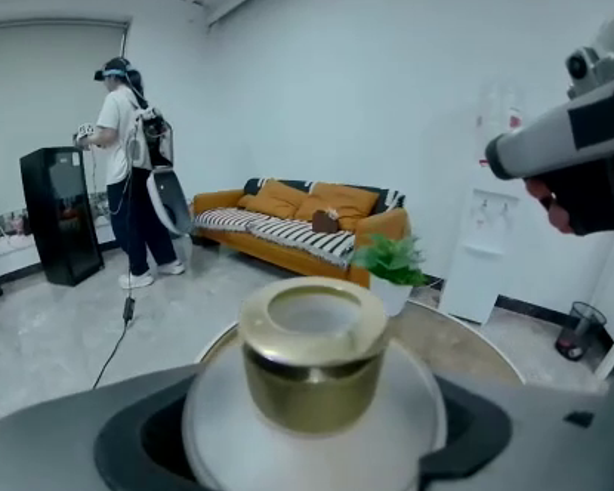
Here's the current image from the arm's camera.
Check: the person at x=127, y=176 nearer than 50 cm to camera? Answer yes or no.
No
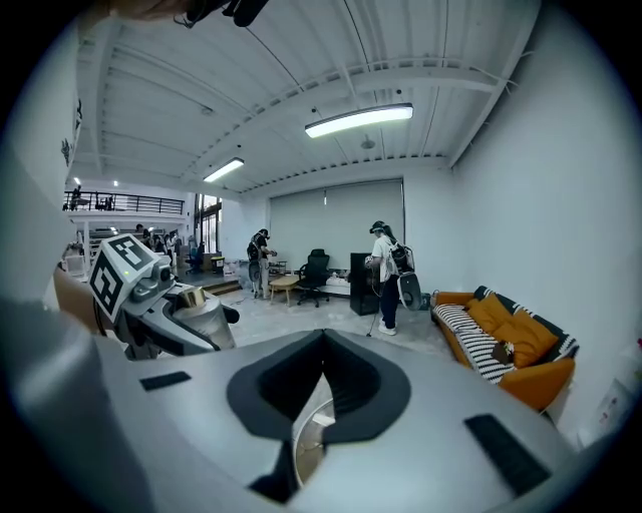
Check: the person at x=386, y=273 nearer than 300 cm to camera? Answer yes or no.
Yes
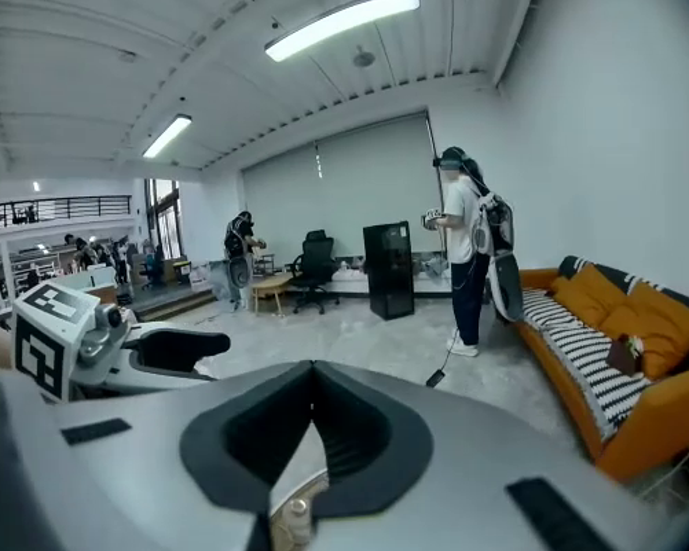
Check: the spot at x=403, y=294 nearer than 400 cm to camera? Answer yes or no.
Yes
